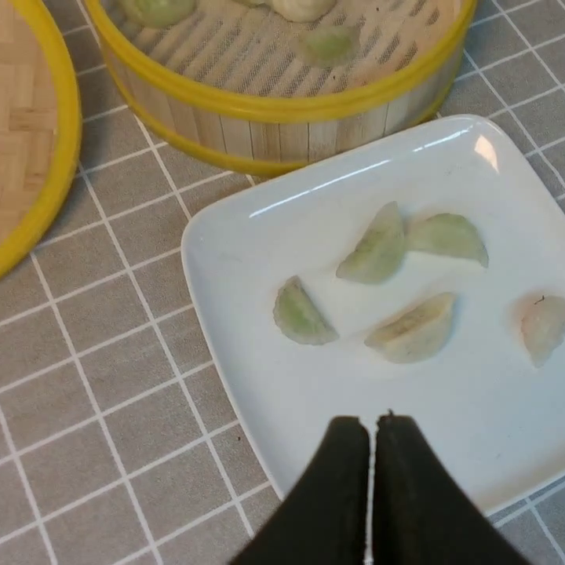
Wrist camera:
Query: If a lid made to fit the pale green dumpling located at (371, 264) were put over the plate located at (517, 421), would it be too small?
Result: Yes
Query: Photographed from the same distance, which would take up fewer pixels in the image, the pale green dumpling located at (371, 264) or the plate located at (517, 421)?
Result: The pale green dumpling
Query: After spinning the image a half circle, would the pale green dumpling located at (371, 264) lie right or left of centre?
Result: Left
Query: Before grasping, the arm should get the plate located at (517, 421) into the image centre. Should the camera yaw left or right?
Result: Right
Query: If the plate located at (517, 421) must leave the photo by the nearest side, which way does it travel, left or right?
Result: Right
